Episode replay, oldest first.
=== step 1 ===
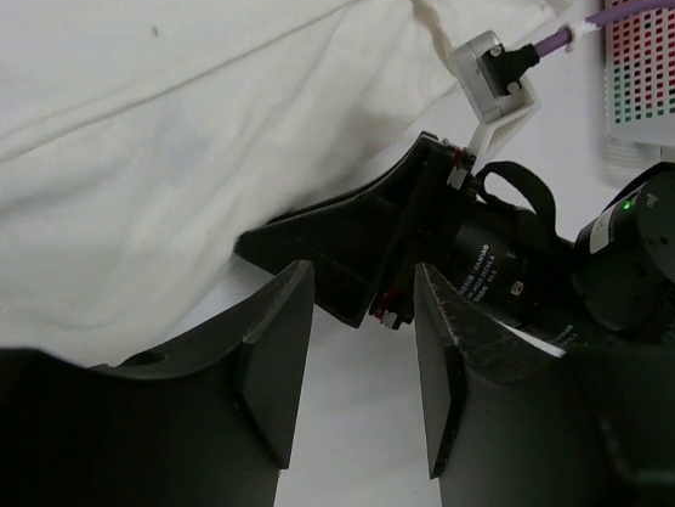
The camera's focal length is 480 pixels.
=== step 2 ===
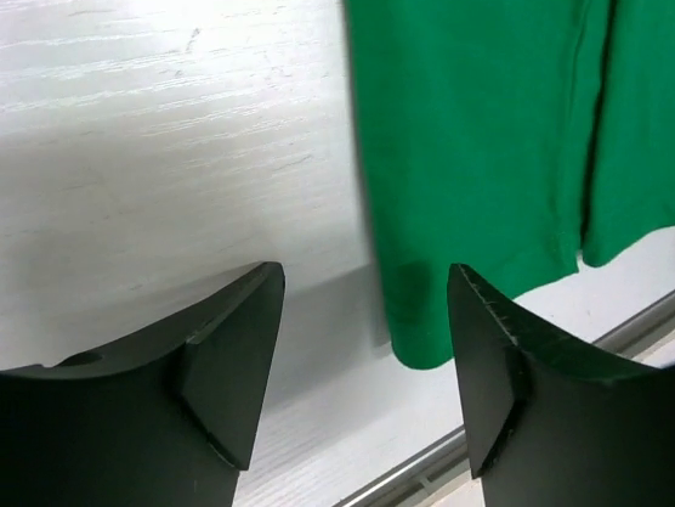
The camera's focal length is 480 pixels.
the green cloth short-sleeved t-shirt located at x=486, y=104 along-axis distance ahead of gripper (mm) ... 58
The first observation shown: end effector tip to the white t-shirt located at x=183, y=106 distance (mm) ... 169
